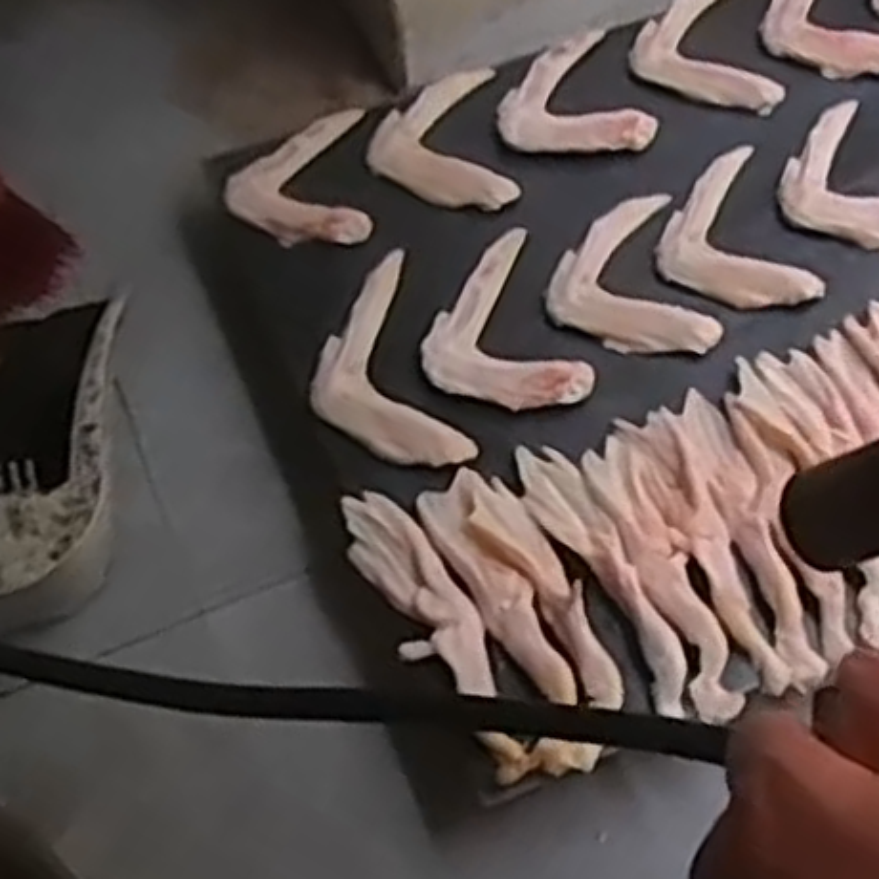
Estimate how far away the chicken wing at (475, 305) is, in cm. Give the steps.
Edge pixels: (495, 240), (575, 403)
True span ~ 11.3 cm
Apparent span = sqrt((575 - 495)**2 + (403 - 240)**2) = 182 px
Focal length ~ 1300 px
Distance from the camera = focal length * true span / apparent span = 1300 * 11.3 / 182 = 80.7 cm
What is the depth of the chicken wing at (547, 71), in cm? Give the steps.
Edge pixels: (496, 124), (658, 124)
True span ~ 11.5 cm
Apparent span = 658 - 496 = 162 px
Distance from the camera = focal length * true span / apparent span = 1300 * 11.5 / 162 = 92.3 cm
